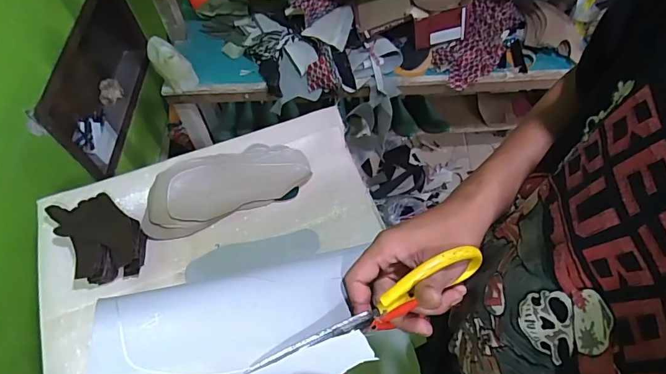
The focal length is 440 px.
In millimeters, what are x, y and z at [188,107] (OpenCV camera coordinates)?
(-394, -216, 1215)

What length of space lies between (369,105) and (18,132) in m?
0.858

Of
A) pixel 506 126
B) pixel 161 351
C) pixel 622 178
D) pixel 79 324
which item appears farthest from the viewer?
pixel 506 126

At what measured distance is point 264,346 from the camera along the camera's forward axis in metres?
0.337

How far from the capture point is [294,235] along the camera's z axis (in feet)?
2.619

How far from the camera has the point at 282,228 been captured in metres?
0.806

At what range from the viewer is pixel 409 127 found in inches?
56.22

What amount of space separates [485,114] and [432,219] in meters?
1.204

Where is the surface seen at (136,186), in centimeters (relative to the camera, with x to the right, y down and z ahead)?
(-37.0, -0.1, 84.1)

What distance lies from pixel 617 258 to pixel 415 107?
120.8cm

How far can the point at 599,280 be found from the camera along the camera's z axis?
0.265 metres

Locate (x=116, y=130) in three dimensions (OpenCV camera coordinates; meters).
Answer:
(-0.708, -0.185, 1.463)

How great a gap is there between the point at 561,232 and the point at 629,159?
0.069m

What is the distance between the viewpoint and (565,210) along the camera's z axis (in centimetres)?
29.3

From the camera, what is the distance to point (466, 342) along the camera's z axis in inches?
15.85

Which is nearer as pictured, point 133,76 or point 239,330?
point 239,330

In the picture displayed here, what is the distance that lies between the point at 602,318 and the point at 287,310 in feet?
0.751

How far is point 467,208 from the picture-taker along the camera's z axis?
1.263 feet

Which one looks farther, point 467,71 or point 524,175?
point 467,71

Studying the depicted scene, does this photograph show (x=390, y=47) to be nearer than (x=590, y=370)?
No

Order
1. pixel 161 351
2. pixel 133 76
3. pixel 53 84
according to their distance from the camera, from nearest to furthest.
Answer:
pixel 161 351 < pixel 53 84 < pixel 133 76

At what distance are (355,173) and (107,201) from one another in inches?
17.84

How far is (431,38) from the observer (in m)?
1.112
